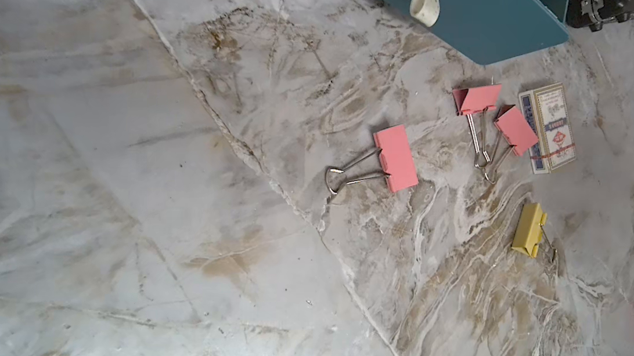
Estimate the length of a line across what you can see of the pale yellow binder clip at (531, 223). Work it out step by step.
True size ≈ 5.2 cm
Opposite edges: (523, 253), (537, 203)
Size in the image = sqrt((537 - 523)^2 + (253 - 203)^2) = 52 px
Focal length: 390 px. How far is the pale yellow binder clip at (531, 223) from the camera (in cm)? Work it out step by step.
Distance = focal length * true size / size in the image = 390 * 5.2 / 52 = 39.0 cm
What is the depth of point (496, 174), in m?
0.41
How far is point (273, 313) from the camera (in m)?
0.29
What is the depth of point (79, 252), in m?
0.23
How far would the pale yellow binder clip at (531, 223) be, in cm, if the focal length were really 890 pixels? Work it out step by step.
Distance = focal length * true size / size in the image = 890 * 5.2 / 52 = 89.0 cm
